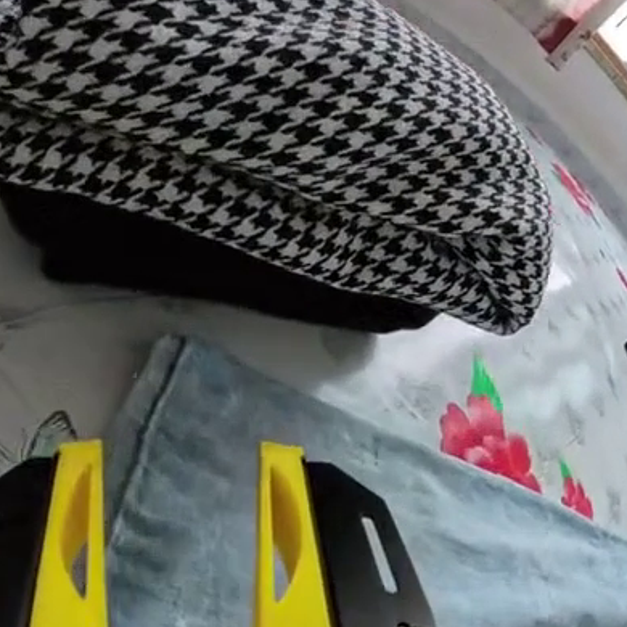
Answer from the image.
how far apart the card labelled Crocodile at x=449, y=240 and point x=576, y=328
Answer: Not in the image.
How much more depth does point x=473, y=344 have than the folded checked garment at x=269, y=106?
Answer: Roughly 27 centimeters.
Would point x=425, y=315 be more than 20 centimeters from the camera in this shot? Yes or no?
Answer: Yes.
Find the blue jeans and give the pixel.
Answer: x=526, y=606
